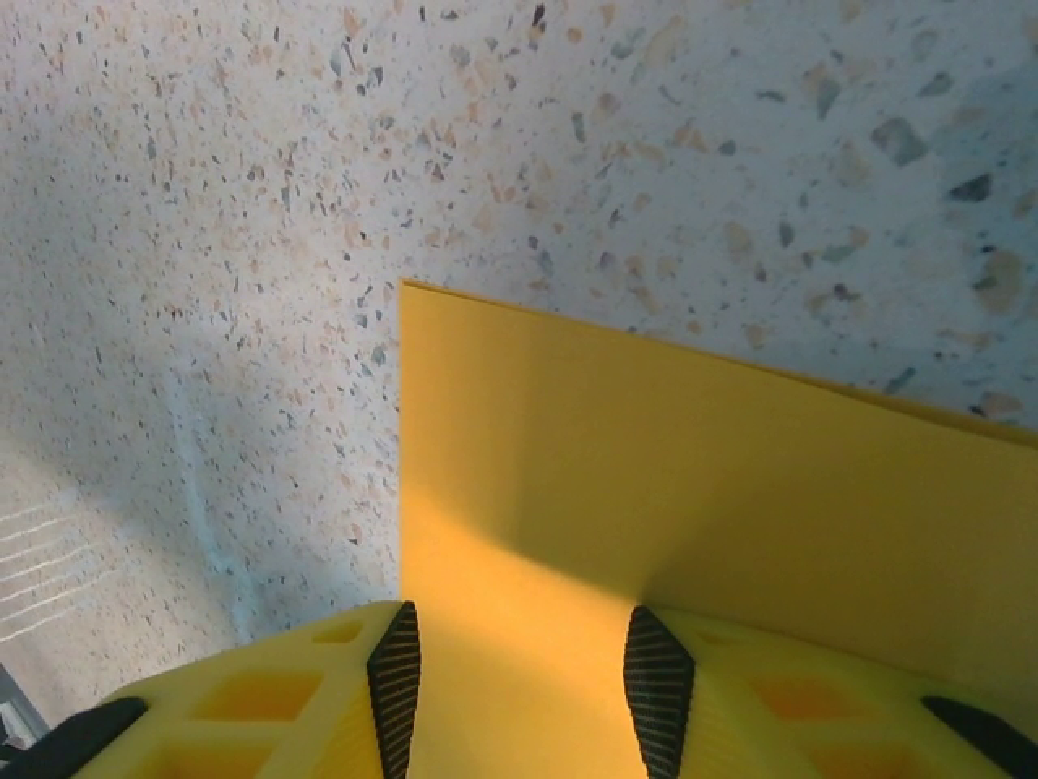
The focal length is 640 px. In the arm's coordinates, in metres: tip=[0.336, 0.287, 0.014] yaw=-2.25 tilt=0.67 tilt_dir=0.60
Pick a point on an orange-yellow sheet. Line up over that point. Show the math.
Orange-yellow sheet: pixel (592, 469)
Spot straight below the gripper: (563, 604)
Gap right in the picture ≈ 0.005 m
Gap up in the picture ≈ 0.024 m
Picture right, in the arm's axes = (cos(yaw), sin(yaw)) = (cos(-2.25), sin(-2.25)) = (-0.628, -0.778)
Picture up, in the arm's axes = (-sin(yaw), cos(yaw)) = (0.778, -0.628)
Move = gap right * picture right + gap up * picture up = 0.005 * (-0.628, -0.778) + 0.024 * (0.778, -0.628) = (0.016, -0.019) m
New position = tip + move = (0.336, 0.287) + (0.016, -0.019) = (0.352, 0.268) m
Distance to move = sqrt(0.016^2 + (-0.019)^2) = 0.025 m
Lined up before the move (within 0.02 m)? 0.025 >= 0.02, so no
